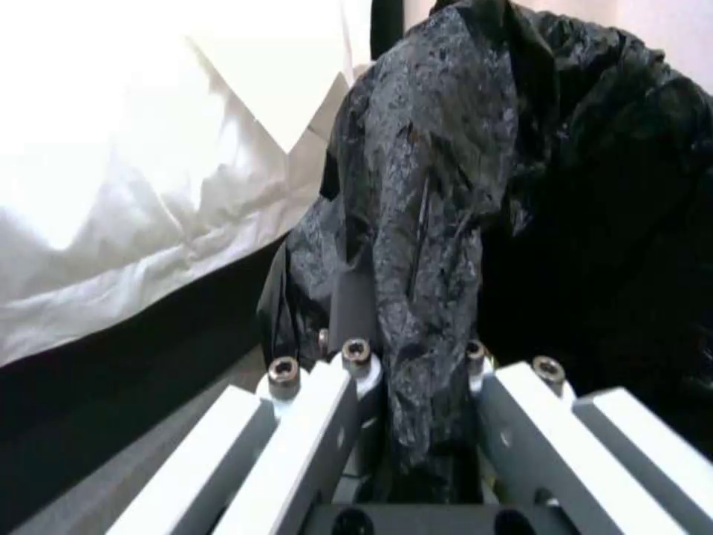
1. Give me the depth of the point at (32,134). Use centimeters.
24.7 cm
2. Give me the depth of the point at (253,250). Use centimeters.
45.8 cm
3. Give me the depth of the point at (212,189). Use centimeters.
39.0 cm
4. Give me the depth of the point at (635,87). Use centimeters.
16.2 cm
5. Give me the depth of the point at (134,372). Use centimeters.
37.6 cm
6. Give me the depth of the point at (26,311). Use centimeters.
26.3 cm
